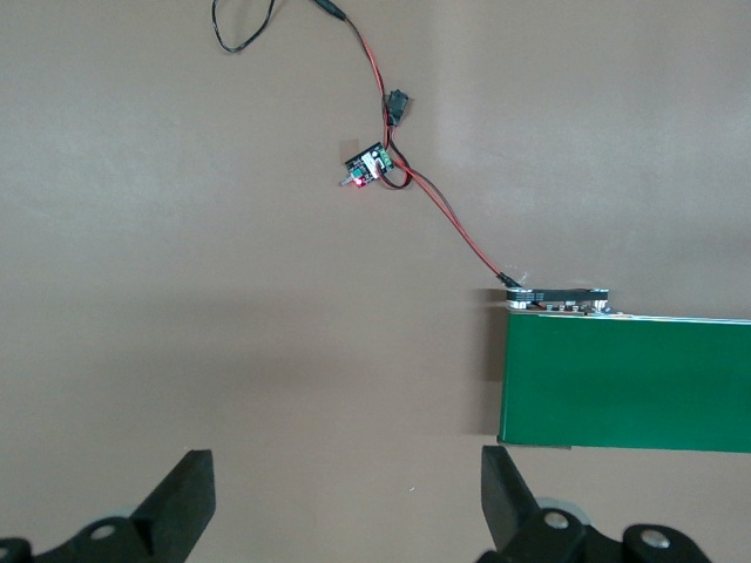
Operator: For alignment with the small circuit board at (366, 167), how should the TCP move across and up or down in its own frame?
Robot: 0.5 cm left and 17.1 cm up
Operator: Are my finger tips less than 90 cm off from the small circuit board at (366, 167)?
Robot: yes
